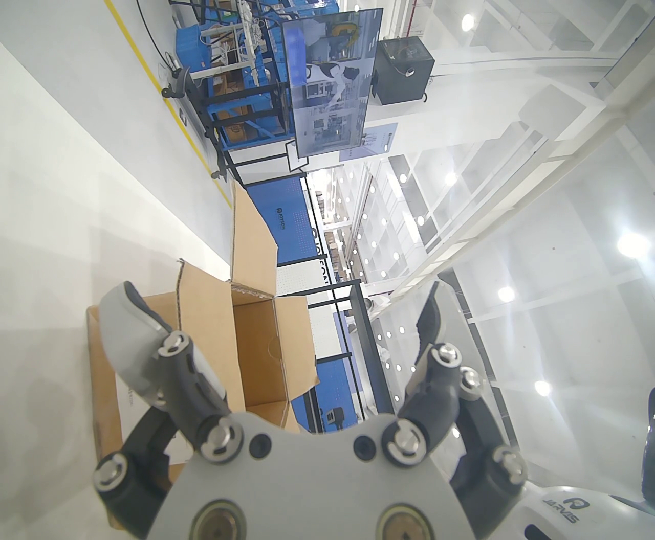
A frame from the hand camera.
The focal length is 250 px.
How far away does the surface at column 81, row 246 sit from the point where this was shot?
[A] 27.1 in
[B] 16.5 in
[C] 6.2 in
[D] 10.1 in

D

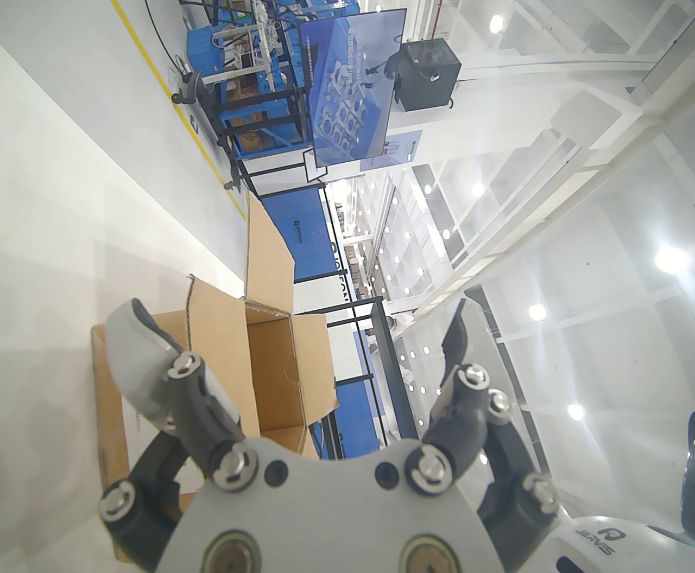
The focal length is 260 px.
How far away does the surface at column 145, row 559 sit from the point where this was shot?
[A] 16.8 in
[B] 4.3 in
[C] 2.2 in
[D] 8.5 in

C

